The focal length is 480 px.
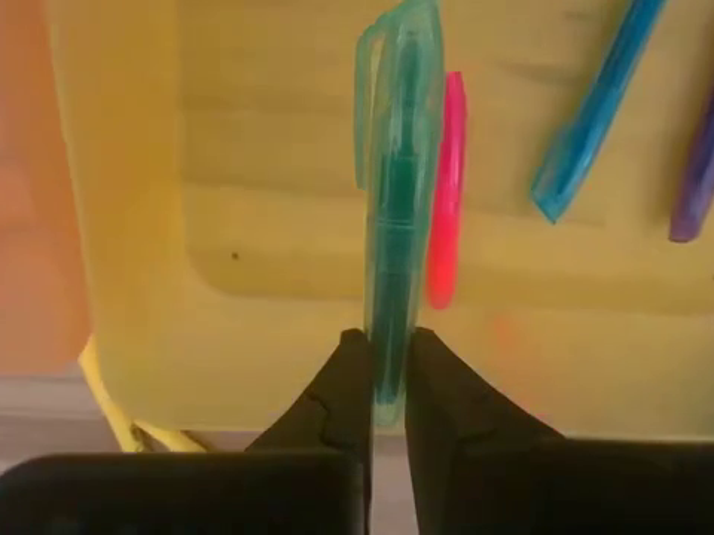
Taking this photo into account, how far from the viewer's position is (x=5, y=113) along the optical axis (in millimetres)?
158

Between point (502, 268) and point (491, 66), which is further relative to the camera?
point (502, 268)

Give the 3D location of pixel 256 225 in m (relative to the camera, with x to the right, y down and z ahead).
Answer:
(-0.039, -0.016, 0.183)

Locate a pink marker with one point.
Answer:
(442, 187)

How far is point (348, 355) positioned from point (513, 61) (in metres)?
0.129

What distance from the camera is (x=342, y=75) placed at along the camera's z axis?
16.4cm

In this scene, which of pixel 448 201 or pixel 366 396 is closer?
pixel 366 396

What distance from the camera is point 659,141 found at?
18.3 cm

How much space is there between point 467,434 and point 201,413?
18.5cm

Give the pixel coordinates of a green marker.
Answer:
(394, 193)

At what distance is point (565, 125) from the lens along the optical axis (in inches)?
6.99

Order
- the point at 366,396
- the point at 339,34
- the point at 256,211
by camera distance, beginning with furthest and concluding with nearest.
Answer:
the point at 256,211, the point at 339,34, the point at 366,396

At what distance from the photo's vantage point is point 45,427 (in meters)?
0.216

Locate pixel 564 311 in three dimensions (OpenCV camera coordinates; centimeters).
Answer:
(8.9, 1.9, 21.1)

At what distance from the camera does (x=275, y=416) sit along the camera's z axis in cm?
22.3

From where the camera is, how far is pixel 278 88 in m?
0.164

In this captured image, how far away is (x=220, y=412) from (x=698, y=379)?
0.226 meters

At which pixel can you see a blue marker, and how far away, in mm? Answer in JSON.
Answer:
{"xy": [601, 110], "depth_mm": 167}

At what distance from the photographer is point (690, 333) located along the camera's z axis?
0.222 m

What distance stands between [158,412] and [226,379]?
1.44 inches
